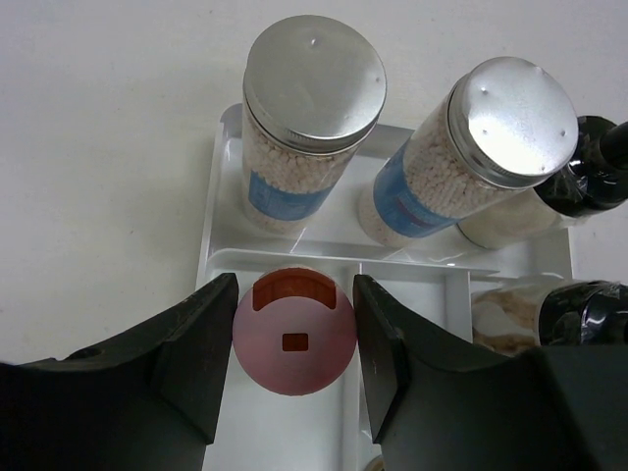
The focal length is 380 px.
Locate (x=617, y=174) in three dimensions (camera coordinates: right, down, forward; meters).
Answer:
(0.170, -0.037, 0.207)

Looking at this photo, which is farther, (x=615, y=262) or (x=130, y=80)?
(x=615, y=262)

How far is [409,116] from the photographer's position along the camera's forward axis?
0.334 meters

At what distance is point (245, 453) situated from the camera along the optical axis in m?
0.250

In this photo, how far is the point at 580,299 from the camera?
0.645 feet

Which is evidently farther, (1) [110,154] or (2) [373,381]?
(1) [110,154]

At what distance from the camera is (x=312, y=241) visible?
0.960 feet

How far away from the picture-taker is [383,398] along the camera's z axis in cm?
8.7

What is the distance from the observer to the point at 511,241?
291 millimetres

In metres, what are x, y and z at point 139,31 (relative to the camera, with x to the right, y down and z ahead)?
(-0.136, -0.171, 0.309)

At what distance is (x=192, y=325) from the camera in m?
0.092

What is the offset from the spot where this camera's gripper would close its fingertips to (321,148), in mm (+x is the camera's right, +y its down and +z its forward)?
(11, -54, 4)

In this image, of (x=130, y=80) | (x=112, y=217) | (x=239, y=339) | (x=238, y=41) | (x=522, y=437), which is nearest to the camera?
(x=522, y=437)

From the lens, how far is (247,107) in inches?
6.18

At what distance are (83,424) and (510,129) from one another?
0.177m

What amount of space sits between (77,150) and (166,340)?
0.842ft

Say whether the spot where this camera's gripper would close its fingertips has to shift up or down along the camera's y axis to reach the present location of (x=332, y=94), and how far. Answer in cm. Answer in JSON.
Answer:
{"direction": "up", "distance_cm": 7.5}

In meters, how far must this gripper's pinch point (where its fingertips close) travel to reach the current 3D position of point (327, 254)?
0.144

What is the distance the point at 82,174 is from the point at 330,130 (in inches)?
8.45

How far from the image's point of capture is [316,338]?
0.401ft

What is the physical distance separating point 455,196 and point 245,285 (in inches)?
6.04

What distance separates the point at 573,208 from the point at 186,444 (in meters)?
0.237

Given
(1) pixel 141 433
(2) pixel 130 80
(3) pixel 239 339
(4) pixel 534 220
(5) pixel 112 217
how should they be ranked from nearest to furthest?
(1) pixel 141 433 < (3) pixel 239 339 < (4) pixel 534 220 < (5) pixel 112 217 < (2) pixel 130 80

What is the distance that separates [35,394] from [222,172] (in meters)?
0.257

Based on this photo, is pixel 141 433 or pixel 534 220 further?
pixel 534 220

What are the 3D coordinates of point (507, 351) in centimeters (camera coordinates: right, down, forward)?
(12.8, 7.0, 24.1)

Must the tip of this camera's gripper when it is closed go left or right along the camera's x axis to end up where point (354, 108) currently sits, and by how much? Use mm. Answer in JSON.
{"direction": "right", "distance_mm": 24}
